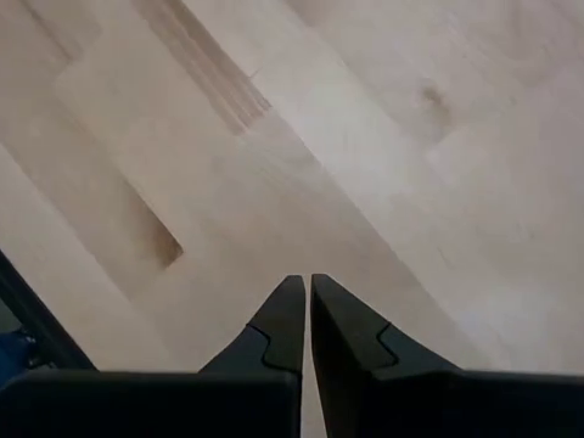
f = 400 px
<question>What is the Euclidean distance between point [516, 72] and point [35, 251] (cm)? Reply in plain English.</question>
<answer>Close to 30.2 centimetres.</answer>
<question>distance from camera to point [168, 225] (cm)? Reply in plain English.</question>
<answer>23.3 centimetres.</answer>
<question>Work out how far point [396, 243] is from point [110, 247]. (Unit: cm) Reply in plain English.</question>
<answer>Around 17.0 centimetres, point to point.</answer>
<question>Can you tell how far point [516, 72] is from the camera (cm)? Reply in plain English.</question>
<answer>I'd estimate 22.8 centimetres.</answer>
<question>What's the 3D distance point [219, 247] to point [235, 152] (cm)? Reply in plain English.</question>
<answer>About 5.7 centimetres.</answer>
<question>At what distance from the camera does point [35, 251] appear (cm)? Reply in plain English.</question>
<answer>It's roughly 23.4 centimetres from the lens.</answer>
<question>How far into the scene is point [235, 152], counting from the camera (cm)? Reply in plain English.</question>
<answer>Approximately 23.1 centimetres.</answer>
